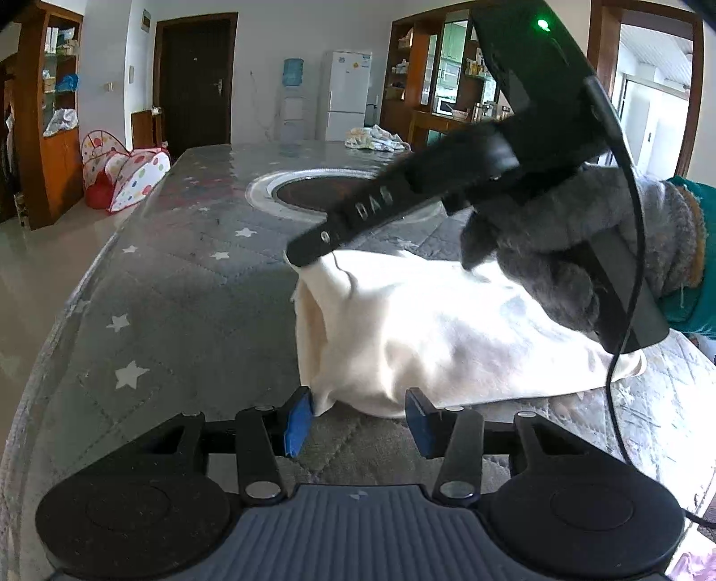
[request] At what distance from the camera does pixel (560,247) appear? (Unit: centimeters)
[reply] 12.6
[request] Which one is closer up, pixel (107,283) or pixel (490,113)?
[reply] pixel (107,283)
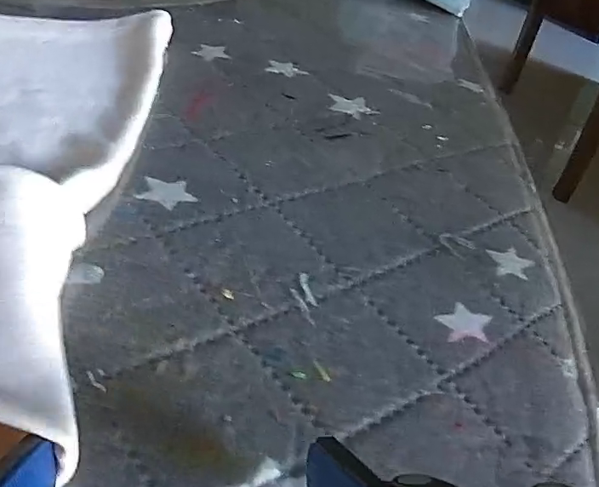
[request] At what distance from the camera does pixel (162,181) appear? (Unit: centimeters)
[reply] 27.0
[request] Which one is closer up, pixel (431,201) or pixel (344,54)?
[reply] pixel (431,201)
